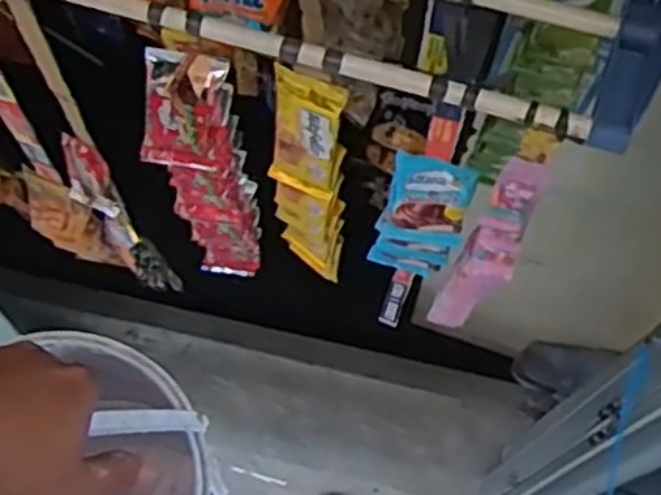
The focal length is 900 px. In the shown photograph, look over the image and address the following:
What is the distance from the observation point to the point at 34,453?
1.114 ft

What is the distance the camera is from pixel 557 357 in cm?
218.3

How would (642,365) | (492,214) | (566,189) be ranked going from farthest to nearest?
(566,189), (642,365), (492,214)

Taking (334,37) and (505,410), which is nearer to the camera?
(334,37)

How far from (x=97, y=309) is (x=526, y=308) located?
1029 millimetres

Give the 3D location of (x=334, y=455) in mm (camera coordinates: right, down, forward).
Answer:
(9, 519, 2218)

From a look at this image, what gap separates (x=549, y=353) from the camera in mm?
2197

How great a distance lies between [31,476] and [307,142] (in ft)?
1.54

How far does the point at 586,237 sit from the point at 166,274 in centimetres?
93.4

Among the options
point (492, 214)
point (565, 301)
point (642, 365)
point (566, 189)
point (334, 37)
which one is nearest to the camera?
point (492, 214)

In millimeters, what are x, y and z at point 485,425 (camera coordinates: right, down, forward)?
(397, 458, 2300)

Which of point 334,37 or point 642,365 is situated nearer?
point 334,37

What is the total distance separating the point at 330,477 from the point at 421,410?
0.30 m

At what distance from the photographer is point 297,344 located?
2.38 metres

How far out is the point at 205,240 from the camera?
1.05m

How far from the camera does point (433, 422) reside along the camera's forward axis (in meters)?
2.30

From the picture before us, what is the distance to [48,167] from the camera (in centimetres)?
110.8

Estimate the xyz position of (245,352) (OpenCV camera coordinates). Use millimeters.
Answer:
(-226, 281, 2375)

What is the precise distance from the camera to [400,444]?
7.819ft

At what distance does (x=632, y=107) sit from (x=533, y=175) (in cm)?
9.8

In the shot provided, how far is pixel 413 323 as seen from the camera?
7.567ft

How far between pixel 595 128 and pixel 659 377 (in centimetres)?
50.4
